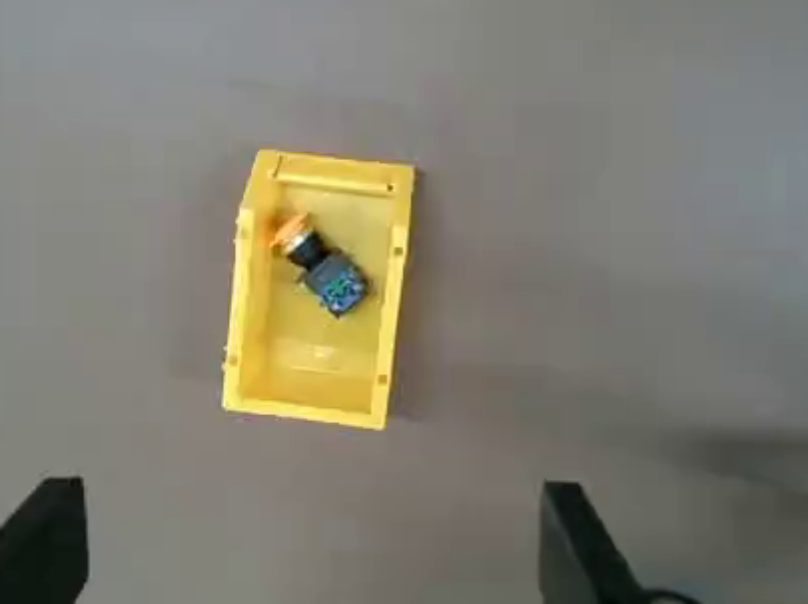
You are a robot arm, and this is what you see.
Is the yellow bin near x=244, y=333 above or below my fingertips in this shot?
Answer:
Above.
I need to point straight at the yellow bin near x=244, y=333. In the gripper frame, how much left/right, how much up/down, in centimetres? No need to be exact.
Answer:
Left: 8 cm and down: 6 cm.
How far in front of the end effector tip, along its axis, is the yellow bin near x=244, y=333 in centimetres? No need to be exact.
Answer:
38 cm.
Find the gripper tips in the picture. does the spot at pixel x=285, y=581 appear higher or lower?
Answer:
Lower.
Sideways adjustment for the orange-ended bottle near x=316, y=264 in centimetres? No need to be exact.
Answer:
Left: 3 cm.
